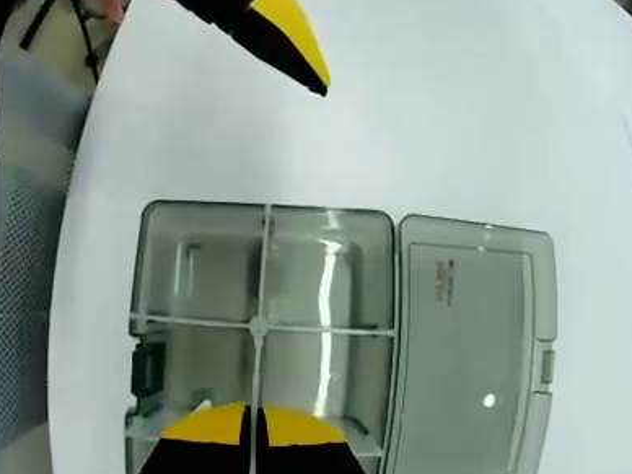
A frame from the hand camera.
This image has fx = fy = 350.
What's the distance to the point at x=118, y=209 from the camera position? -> 18.7 centimetres.
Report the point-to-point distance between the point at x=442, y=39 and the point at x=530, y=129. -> 10.6 centimetres.
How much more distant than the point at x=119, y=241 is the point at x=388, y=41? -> 6.2 centimetres.
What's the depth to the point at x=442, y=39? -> 25.5 centimetres.
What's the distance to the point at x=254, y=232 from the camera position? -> 19.3 centimetres.
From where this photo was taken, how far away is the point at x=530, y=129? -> 24.2 centimetres.
